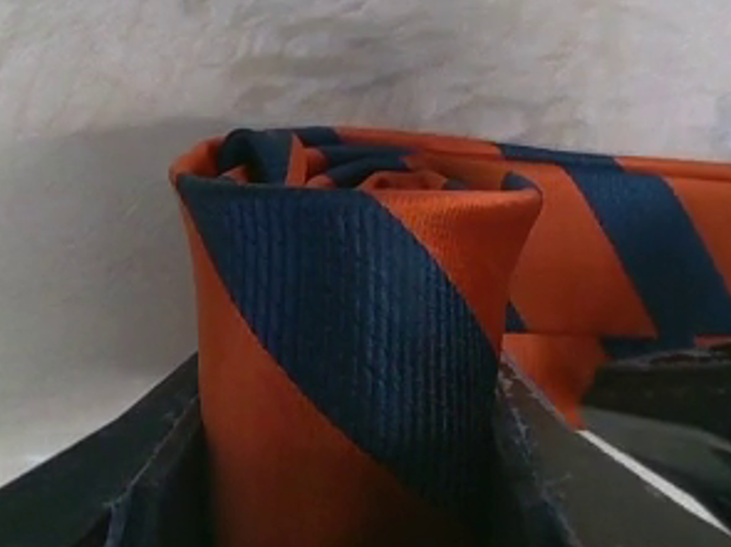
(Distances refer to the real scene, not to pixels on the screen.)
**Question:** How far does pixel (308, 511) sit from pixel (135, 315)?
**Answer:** 7.8 centimetres.

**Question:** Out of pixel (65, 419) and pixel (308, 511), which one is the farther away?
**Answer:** Pixel (65, 419).

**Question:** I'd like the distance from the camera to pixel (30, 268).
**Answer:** 16.3 centimetres.

